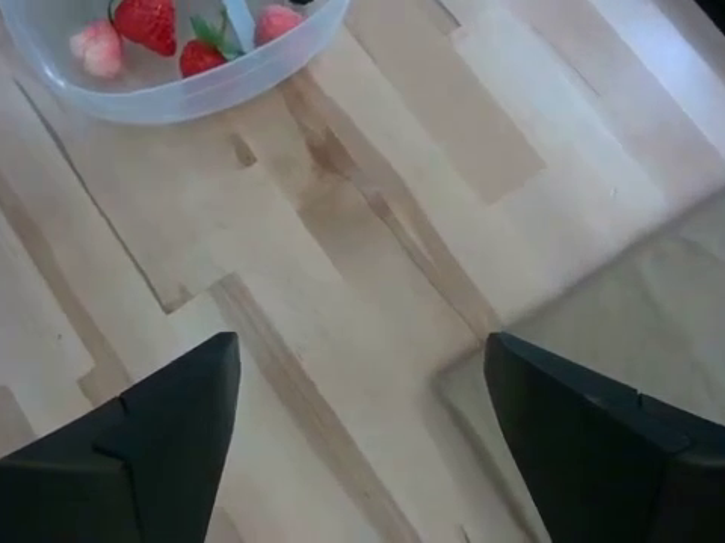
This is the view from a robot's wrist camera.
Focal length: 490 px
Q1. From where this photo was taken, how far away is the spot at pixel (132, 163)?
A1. 267 mm

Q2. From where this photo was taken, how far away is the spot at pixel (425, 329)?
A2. 266 mm

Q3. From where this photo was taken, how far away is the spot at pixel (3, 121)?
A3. 265 mm

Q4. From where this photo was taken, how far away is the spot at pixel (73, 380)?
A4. 246 mm

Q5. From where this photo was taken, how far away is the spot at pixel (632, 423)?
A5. 69 mm

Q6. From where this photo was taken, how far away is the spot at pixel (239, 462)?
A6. 246 mm

